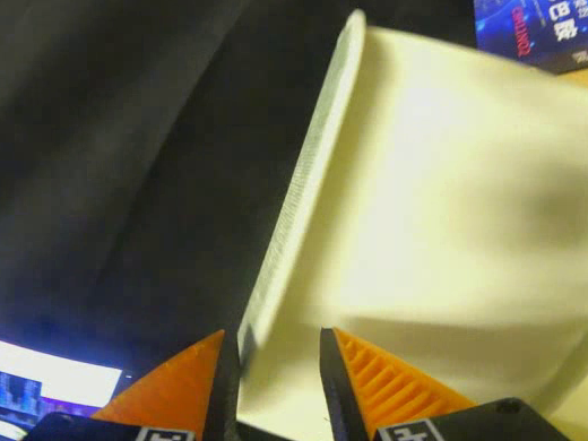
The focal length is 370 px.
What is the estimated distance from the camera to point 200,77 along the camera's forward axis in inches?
23.00

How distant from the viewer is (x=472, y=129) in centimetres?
14.1

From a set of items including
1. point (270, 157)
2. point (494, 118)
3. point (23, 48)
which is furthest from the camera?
point (270, 157)

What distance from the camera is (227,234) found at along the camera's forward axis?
69.0 cm

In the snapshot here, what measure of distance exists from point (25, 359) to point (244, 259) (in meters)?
0.51

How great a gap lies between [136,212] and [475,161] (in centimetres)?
56.9

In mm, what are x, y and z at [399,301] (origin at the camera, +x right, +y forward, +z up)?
(45, 153, -41)

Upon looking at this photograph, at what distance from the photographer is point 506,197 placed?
14.4 centimetres

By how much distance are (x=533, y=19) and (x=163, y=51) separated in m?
0.56

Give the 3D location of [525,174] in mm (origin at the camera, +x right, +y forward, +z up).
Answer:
(104, 142, 21)

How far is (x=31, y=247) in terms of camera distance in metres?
0.52

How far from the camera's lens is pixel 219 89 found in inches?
23.90

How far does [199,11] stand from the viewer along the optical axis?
54.2cm

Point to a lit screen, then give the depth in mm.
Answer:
[31, 389], 538 mm

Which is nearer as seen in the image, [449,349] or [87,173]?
[449,349]

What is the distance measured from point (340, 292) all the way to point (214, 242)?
0.55 meters

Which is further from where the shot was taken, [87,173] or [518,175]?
[87,173]

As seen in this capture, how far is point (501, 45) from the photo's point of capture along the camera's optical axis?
0.35 metres
